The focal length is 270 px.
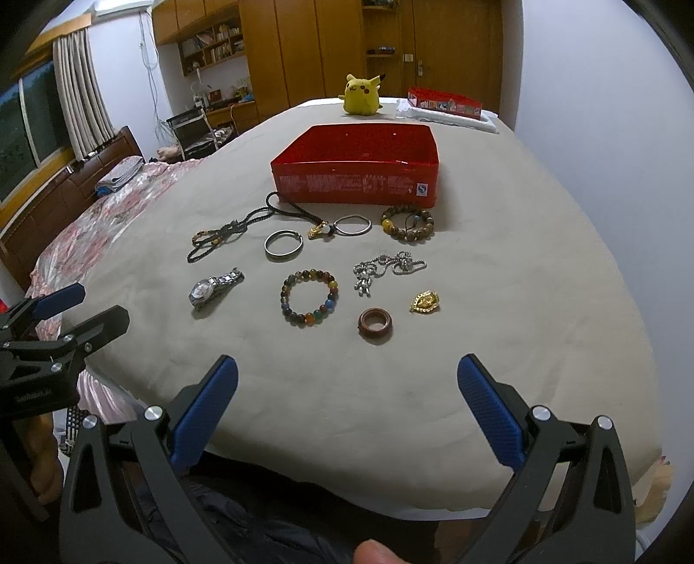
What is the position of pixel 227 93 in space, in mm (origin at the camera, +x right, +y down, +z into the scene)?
(-1521, -2403, 2444)

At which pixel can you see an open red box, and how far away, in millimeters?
(360, 182), 354 millimeters

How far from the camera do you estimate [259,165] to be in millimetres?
536

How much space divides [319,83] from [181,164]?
54.21 inches

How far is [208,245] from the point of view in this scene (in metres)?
0.35

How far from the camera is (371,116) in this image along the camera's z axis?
78.8 cm

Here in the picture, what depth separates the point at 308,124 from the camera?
0.76m

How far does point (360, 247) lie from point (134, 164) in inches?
97.69

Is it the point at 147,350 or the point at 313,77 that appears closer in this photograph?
the point at 147,350

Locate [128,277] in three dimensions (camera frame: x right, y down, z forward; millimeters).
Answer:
(-355, -11, 321)

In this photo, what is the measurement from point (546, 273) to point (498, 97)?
292.0 cm

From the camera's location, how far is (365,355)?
0.718ft

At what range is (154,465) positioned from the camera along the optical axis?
4.2 cm

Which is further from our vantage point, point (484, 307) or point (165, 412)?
point (484, 307)

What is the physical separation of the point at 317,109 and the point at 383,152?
2.255 ft

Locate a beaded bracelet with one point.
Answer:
(309, 300)

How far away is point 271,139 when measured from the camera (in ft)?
2.21

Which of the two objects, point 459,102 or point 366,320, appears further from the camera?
point 459,102

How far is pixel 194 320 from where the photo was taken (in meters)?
0.26
